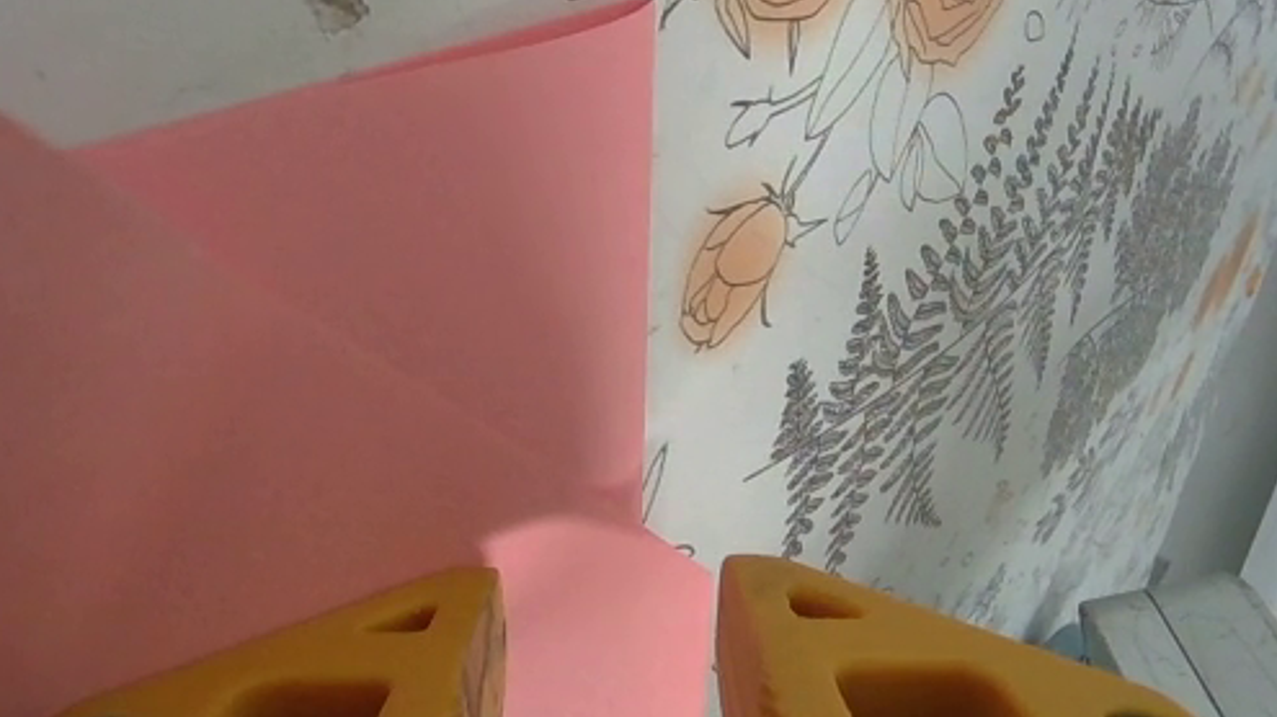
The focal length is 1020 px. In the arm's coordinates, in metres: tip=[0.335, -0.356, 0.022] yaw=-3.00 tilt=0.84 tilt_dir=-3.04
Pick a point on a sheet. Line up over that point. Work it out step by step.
Sheet: pixel (241, 388)
Going straight down, the gripper lands at: (542, 564)
Offset right in the image: about -0.025 m
Offset up in the image: about 0.035 m
Image right, in the arm's axes = (cos(yaw), sin(yaw)) = (cos(-3.00), sin(-3.00)) = (-0.990, -0.141)
Image up, in the arm's axes = (-sin(yaw), cos(yaw)) = (0.141, -0.990)
Move = offset right * image right + offset up * image up = -0.025 * (-0.990, -0.141) + 0.035 * (0.141, -0.990) = (0.030, -0.031) m
Target = tip + move = (0.335, -0.356) + (0.030, -0.031) = (0.365, -0.387) m
Distance to move = sqrt(0.030^2 + (-0.031)^2) = 0.043 m
Lined up before the move (within 0.02 m)? 0.043 >= 0.02, so no
